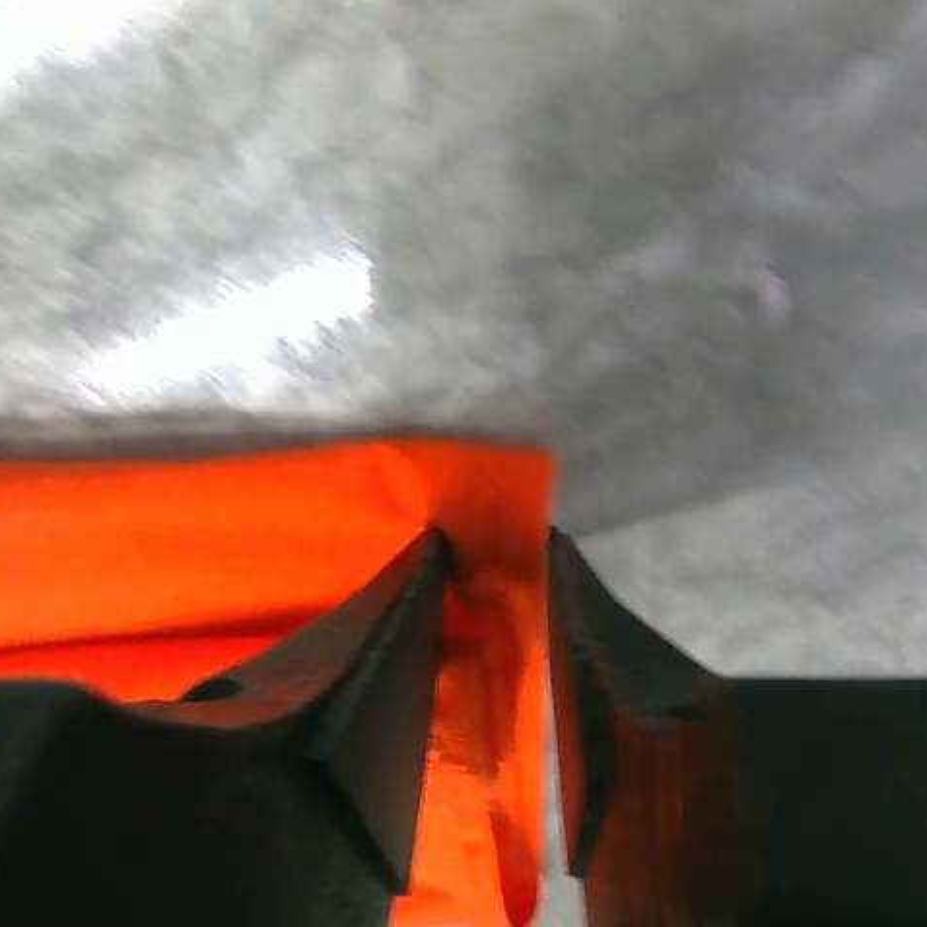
Aligning the TCP with the orange cloth at 127,578 requires a shift to the left.
